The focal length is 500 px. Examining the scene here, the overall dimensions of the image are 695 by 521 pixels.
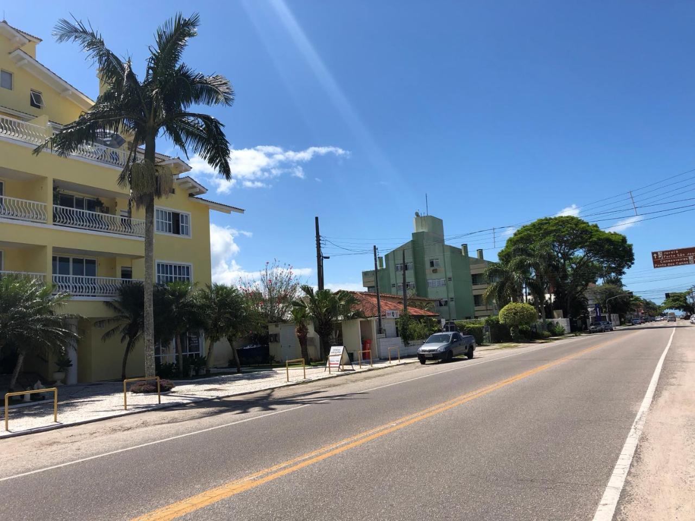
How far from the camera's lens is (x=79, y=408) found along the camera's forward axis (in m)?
14.0

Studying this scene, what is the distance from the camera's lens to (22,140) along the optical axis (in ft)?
65.0

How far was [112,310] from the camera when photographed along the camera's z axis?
21.6 m

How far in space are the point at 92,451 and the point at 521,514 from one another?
7.11 metres

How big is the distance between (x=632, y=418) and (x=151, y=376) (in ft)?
46.7

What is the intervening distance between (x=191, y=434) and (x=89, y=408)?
251 inches

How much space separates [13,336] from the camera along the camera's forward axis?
48.2ft

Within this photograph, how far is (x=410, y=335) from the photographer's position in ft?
113

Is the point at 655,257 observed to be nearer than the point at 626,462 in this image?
No

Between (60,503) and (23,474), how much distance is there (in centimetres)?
221

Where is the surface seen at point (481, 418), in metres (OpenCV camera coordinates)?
(2.37, 2.80, 8.83)

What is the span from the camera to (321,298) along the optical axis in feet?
92.9

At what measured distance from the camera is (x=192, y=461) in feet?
22.7

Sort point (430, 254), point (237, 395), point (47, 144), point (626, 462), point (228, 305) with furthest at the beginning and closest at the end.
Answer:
point (430, 254), point (228, 305), point (47, 144), point (237, 395), point (626, 462)

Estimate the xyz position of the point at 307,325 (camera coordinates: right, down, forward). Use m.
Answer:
(-2.44, 3.94, 30.09)

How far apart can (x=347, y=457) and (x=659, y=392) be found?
879 centimetres

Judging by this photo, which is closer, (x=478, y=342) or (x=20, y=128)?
(x=20, y=128)

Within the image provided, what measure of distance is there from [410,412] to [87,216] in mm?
18811

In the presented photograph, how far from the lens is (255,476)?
587cm

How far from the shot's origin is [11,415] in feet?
43.0

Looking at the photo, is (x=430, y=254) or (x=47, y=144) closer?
(x=47, y=144)

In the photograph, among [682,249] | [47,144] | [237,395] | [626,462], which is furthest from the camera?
[682,249]

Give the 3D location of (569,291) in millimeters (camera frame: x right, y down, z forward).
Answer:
(27657, 3893, 62312)
